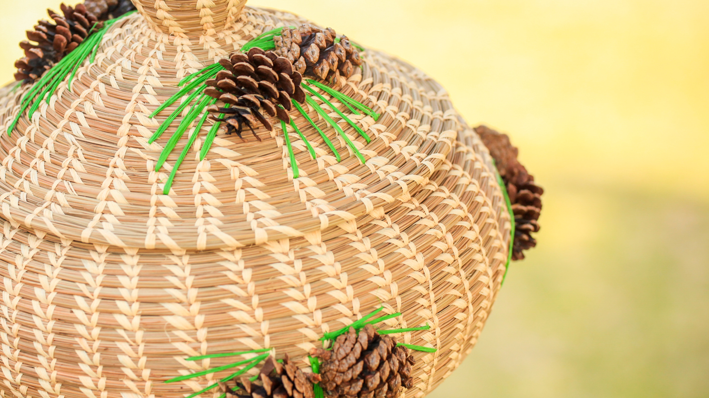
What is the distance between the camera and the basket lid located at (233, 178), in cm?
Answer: roughly 64 cm
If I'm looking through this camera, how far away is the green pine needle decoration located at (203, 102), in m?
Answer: roughly 0.65 m
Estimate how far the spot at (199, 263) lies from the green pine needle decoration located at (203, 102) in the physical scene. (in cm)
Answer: roughly 9 cm
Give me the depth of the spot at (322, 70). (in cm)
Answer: roughly 67 cm
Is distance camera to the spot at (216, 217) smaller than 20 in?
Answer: no
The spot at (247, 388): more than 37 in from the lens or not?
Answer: no
